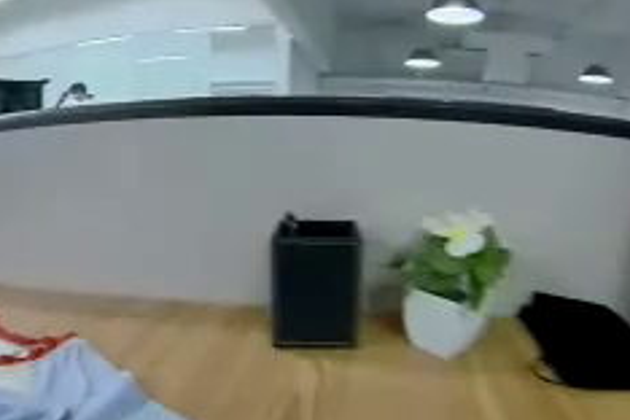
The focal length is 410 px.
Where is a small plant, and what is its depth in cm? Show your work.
Position in the image: (459, 257)
Opposite edges: (430, 292), (488, 217)
Size in pixels = sqrt((488 - 430)^2 + (292 - 217)^2) = 95 px
Physical size ≈ 8.5 cm
Depth = focal length * physical size / size in pixels = 410 * 8.5 / 95 = 36.7 cm
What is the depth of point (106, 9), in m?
4.469
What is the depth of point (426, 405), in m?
0.323
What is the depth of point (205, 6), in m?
4.462
